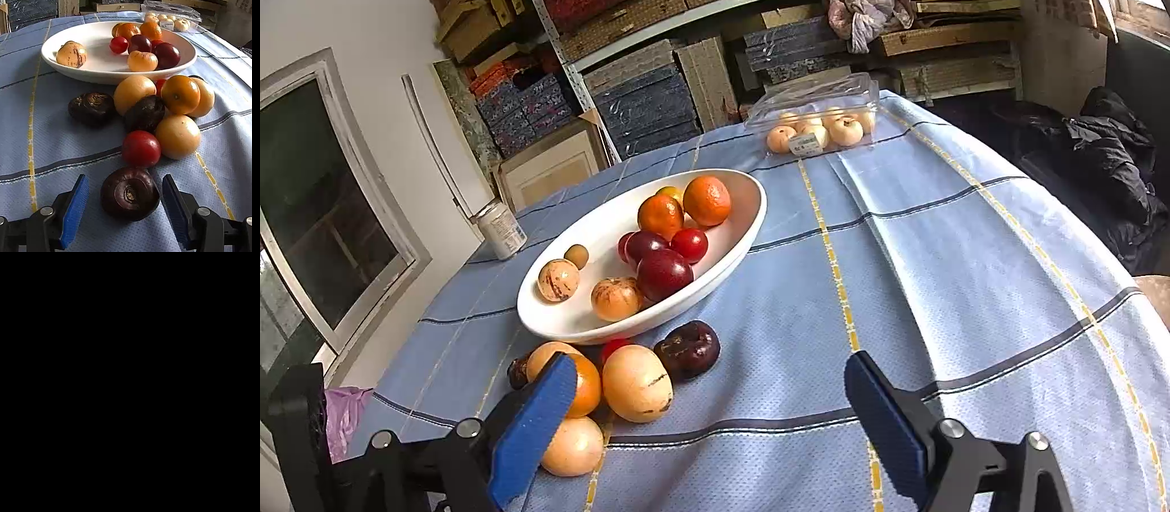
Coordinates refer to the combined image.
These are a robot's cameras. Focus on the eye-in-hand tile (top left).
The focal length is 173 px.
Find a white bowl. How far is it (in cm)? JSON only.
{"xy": [81, 71], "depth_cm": 17.6}
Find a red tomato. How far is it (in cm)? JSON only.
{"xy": [141, 148], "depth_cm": 13.4}
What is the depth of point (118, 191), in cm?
11.3
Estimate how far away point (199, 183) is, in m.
0.14
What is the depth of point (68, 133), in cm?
16.8
